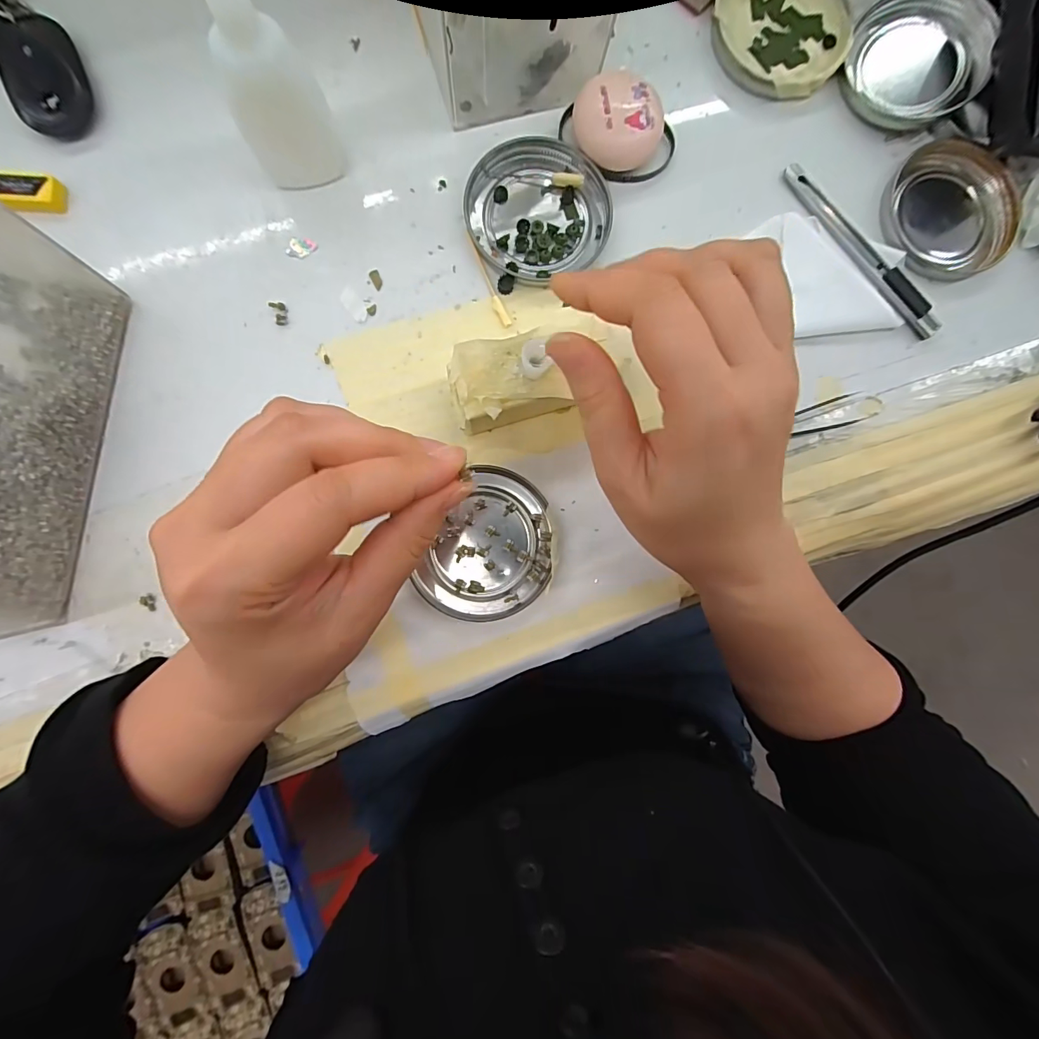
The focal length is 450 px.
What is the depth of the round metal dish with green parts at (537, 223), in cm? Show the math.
Opposite edges: (537, 135), (537, 287)
Actual size ≈ 8.4 cm
Size in pixels = 287 - 135 = 152 px
Depth = focal length * actual size / size in pixels = 450 * 8.4 / 152 = 24.9 cm
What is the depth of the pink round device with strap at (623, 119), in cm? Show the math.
Opposite edges: (581, 90), (667, 165)
Actual size ≈ 6.3 cm
Size in pixels = sqrt((667 - 581)^2 + (165 - 90)^2) = 114 px
Depth = focal length * actual size / size in pixels = 450 * 6.3 / 114 = 24.9 cm
